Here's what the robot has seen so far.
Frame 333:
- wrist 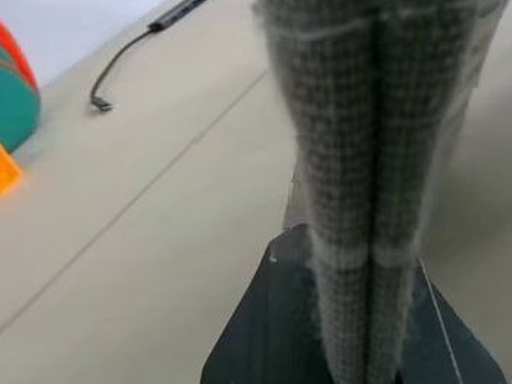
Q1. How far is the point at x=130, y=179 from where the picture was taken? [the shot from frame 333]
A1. 35.7 centimetres.

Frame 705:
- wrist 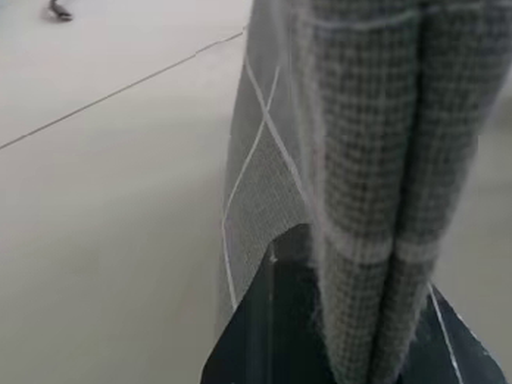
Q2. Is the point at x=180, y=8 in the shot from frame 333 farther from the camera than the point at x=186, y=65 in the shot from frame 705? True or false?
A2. True.

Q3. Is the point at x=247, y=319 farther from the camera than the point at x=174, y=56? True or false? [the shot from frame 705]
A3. False.

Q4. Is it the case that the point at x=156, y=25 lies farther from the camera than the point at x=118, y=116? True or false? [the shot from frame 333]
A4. True.

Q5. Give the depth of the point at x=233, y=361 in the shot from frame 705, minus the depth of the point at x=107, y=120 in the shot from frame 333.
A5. -41.1 centimetres.

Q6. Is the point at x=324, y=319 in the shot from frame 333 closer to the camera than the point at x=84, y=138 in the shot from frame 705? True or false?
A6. True.

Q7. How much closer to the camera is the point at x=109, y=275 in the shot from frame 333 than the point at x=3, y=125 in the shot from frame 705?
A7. 4.2 centimetres.

